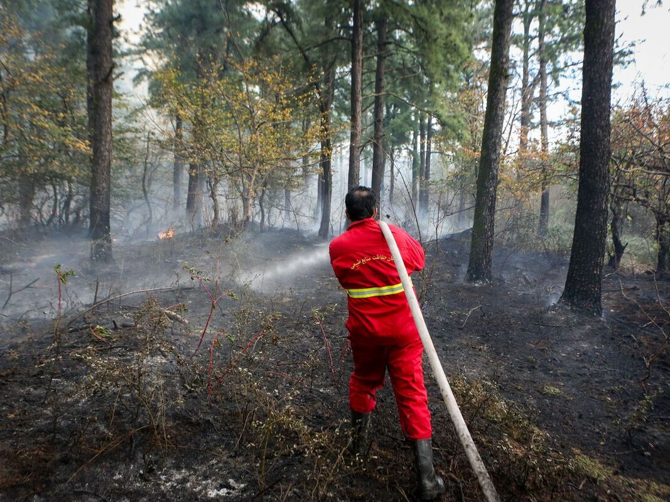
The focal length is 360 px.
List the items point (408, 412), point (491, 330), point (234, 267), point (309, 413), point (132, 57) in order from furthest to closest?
point (132, 57) → point (234, 267) → point (491, 330) → point (309, 413) → point (408, 412)

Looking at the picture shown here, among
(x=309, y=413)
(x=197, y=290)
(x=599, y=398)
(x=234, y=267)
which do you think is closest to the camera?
(x=309, y=413)

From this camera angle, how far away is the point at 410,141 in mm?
21971

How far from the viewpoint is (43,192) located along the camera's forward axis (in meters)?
13.1

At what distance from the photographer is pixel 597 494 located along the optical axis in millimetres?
2426

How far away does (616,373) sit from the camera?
4.50 meters

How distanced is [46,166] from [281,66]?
8.16 metres

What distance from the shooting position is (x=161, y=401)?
103 inches

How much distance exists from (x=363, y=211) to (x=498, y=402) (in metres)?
2.08

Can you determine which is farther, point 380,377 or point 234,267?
point 234,267

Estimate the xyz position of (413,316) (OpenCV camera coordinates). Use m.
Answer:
(0.51, 0.43, 2.34)

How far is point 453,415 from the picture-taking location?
2.01 meters

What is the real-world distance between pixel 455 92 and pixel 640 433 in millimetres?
12748

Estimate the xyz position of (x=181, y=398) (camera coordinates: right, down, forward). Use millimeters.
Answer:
(-1294, 1237, 2975)

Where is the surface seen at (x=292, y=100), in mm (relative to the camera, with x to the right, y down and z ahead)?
(-1573, -5609, 13260)

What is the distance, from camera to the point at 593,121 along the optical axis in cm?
641

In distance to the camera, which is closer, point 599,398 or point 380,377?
point 380,377

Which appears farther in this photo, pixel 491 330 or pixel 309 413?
pixel 491 330

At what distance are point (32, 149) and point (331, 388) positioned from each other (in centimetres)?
1140

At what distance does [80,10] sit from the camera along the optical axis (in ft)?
40.3

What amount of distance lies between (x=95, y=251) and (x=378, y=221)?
9.74 m

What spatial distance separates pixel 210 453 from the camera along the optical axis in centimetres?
257

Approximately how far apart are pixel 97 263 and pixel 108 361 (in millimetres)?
7730
